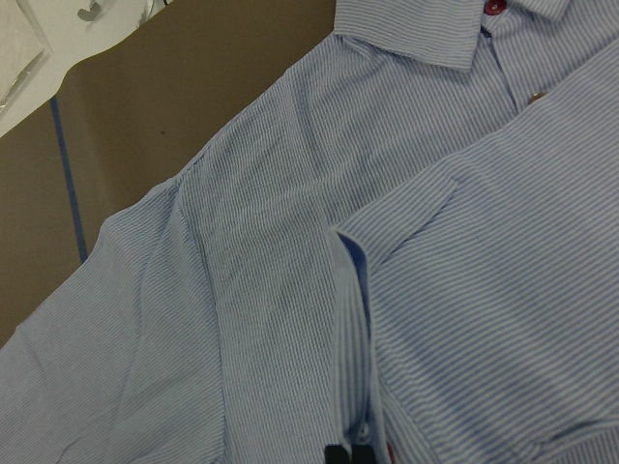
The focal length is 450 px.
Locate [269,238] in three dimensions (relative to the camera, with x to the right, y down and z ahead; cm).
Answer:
(-3.0, 0.6, 32.8)

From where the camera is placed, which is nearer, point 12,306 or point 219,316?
point 219,316

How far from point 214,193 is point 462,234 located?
195 mm

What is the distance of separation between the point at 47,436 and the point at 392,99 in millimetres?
410

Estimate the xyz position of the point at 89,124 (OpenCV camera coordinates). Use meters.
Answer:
(-0.215, -0.103, 0.433)

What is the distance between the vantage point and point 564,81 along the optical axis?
256mm

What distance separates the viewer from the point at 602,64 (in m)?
0.250

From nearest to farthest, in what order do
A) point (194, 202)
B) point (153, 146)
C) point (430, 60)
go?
point (430, 60) < point (194, 202) < point (153, 146)

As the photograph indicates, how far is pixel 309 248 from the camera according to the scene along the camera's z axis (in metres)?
0.313

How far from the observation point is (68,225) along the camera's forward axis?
426 mm

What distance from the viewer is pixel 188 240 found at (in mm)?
360

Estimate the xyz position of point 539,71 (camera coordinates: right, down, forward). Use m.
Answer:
(0.135, -0.094, 0.264)

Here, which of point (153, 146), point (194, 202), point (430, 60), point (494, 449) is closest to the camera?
point (494, 449)

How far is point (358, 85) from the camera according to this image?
31.6cm

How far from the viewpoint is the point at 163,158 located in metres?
0.387

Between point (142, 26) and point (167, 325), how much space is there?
279 mm

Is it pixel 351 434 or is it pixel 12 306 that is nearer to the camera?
pixel 351 434

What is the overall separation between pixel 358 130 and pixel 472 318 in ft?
0.480

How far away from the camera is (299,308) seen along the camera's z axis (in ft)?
1.019

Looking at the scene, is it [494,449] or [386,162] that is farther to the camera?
[386,162]

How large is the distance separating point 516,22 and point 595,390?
8.37 inches

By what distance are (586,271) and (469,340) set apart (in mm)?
73

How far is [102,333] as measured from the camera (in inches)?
15.21
